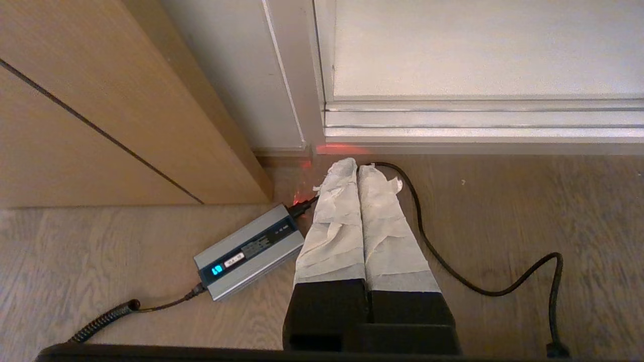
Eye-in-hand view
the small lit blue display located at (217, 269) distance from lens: 66.5 centimetres
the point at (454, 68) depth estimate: 76.8 centimetres
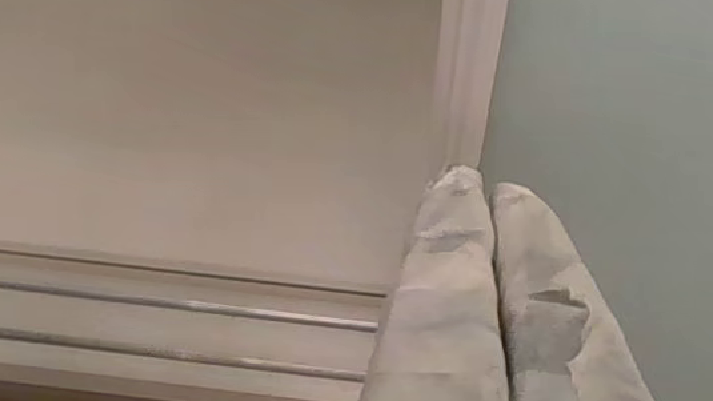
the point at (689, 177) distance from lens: 32.2 centimetres
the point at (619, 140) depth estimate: 30.6 centimetres
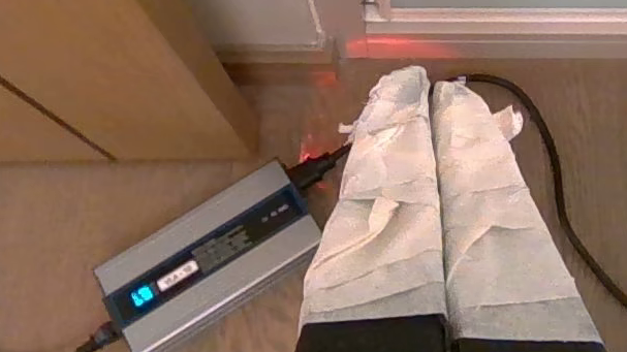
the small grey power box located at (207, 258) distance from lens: 69.0 centimetres
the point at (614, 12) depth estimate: 68.8 centimetres
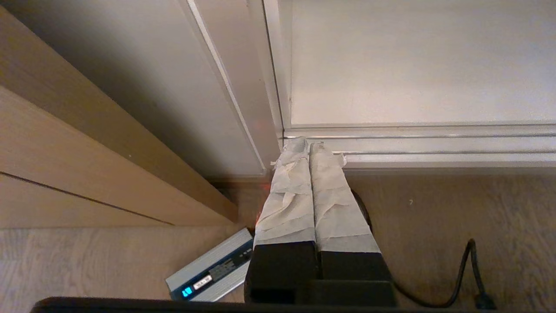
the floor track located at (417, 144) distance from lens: 68.7 centimetres
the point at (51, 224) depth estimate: 69.7 centimetres
